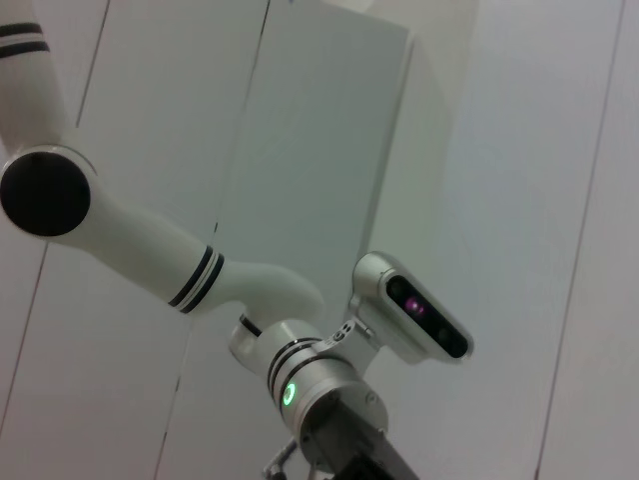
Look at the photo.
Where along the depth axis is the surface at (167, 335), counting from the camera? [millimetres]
1378mm.
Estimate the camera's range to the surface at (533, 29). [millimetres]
904mm.
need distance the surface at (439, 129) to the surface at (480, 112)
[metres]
0.157m.
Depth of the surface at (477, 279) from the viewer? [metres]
0.898m.
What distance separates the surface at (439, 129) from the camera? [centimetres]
115.7cm.
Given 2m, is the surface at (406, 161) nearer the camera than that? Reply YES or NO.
YES.
